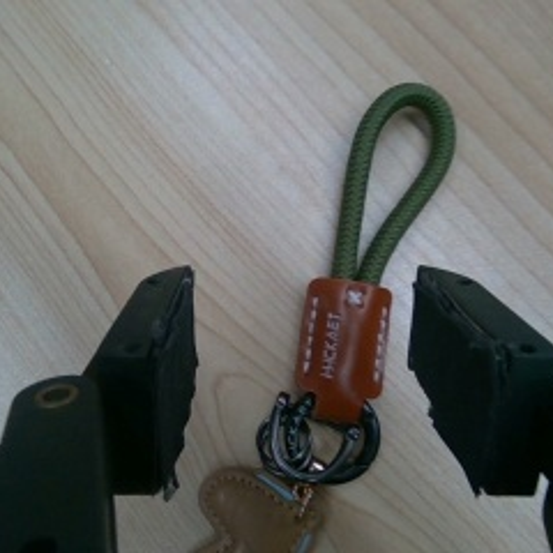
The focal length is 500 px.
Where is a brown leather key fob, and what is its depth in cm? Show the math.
Location: (263, 512)
Edges: (203, 510), (321, 510)
Size in the image = 321 - 203 = 118 px
True size: about 3.4 cm
Distance = focal length * true size / size in the image = 500 * 3.4 / 118 = 14.4 cm
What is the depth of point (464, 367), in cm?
8.0
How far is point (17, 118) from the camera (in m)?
0.169
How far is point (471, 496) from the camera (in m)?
0.144
